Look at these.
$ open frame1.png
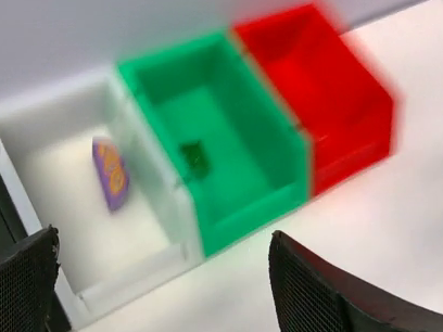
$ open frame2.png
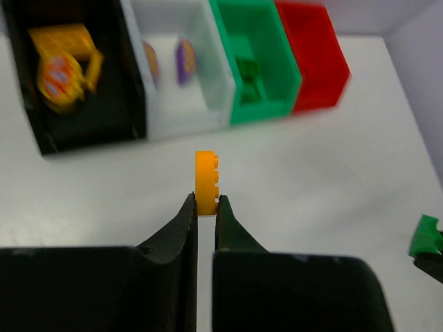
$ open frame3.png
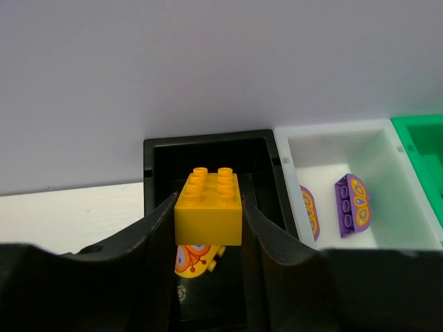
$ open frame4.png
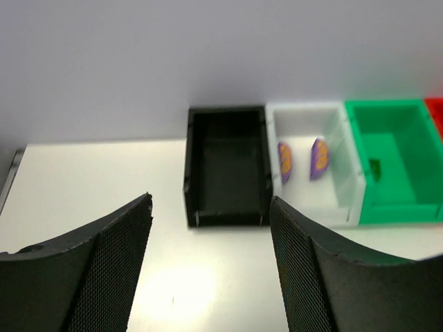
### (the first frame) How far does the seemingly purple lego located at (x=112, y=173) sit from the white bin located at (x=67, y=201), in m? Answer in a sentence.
The distance is about 0.055 m.

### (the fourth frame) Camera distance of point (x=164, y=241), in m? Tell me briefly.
Depth: 0.412 m.

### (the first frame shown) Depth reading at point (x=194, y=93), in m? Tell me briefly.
0.476 m from the camera.

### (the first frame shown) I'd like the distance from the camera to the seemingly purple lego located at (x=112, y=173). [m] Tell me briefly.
Estimated at 0.376 m.

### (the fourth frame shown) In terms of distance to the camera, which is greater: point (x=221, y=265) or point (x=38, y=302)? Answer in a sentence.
That's point (x=221, y=265).

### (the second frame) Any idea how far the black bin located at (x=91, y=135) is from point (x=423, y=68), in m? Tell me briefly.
approx 0.763 m

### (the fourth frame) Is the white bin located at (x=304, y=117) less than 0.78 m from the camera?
Yep

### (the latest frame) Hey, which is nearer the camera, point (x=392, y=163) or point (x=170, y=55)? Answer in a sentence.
It's point (x=170, y=55).

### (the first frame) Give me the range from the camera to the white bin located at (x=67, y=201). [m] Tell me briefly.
Somewhere near 0.387 m.

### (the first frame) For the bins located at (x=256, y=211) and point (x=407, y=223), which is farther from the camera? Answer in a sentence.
Point (x=407, y=223) is farther.

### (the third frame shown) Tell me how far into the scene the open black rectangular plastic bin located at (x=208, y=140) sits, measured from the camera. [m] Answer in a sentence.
It's roughly 0.249 m from the lens.

